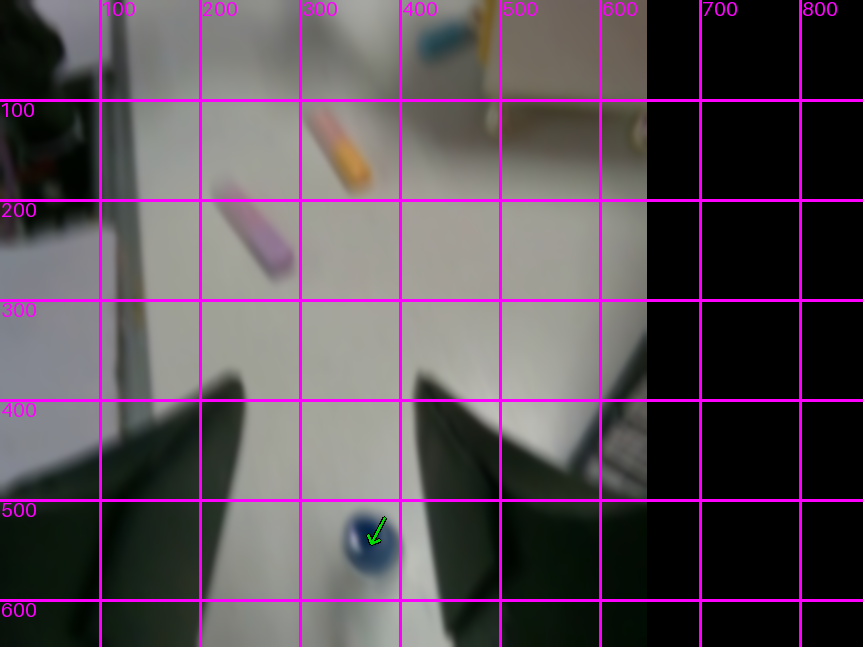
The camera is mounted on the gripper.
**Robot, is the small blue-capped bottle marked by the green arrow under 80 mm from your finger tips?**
no

